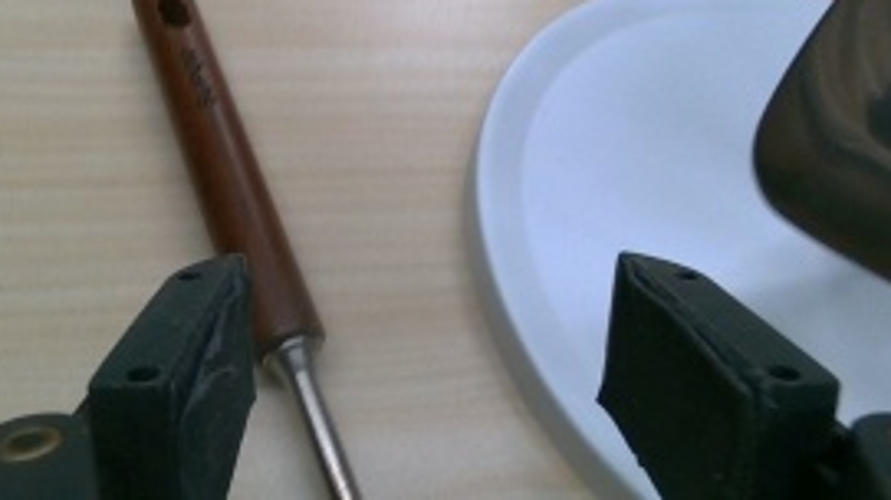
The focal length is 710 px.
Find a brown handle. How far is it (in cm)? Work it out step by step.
Position in the image: (228, 182)
Opposite edges: (190, 175), (252, 151)
Size in pixels = sqrt((252 - 190)**2 + (175 - 151)**2) = 66 px
Actual size ~ 1.6 cm
Distance from the camera = focal length * actual size / size in pixels = 710 * 1.6 / 66 = 17.2 cm
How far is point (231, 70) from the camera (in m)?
0.211
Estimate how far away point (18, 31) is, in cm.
21.0
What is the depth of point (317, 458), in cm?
14.9
